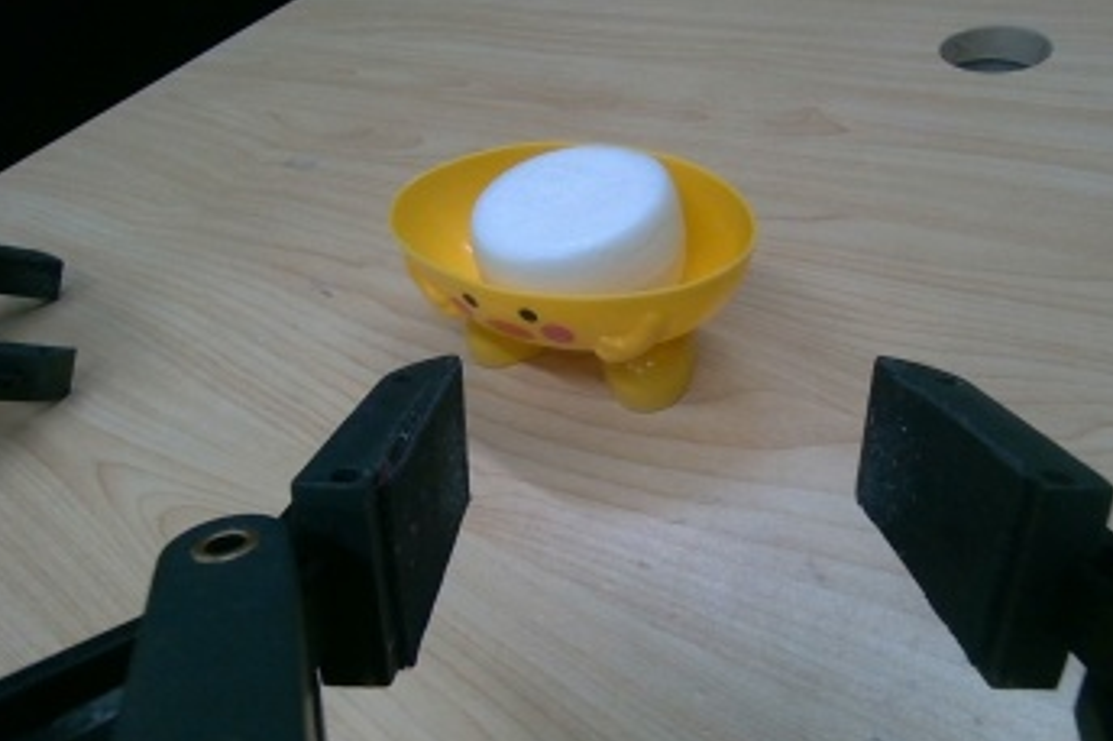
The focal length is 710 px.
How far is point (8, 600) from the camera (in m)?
0.23
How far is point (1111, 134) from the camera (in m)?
0.29
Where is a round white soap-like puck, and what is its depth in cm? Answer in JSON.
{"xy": [577, 221], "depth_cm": 20.1}
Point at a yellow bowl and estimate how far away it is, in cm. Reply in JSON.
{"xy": [626, 325], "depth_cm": 19.7}
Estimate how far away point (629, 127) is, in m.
0.36
